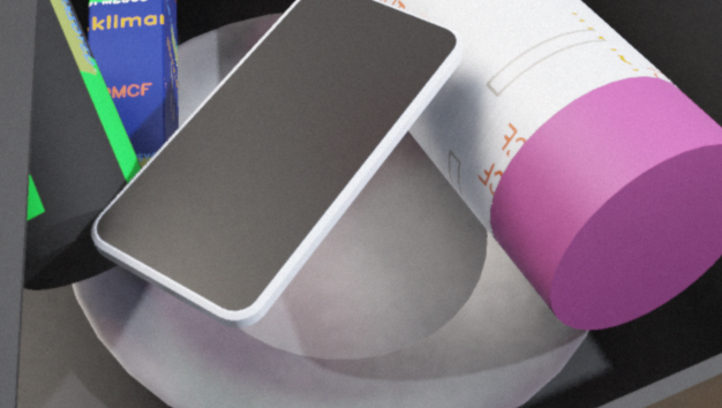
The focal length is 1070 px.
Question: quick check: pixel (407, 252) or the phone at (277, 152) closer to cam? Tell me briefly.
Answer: the phone at (277, 152)

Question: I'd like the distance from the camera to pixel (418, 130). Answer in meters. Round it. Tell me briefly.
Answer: About 0.43 m from the camera.

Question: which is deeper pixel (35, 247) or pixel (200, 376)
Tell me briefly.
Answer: Pixel (200, 376) lies farther out.

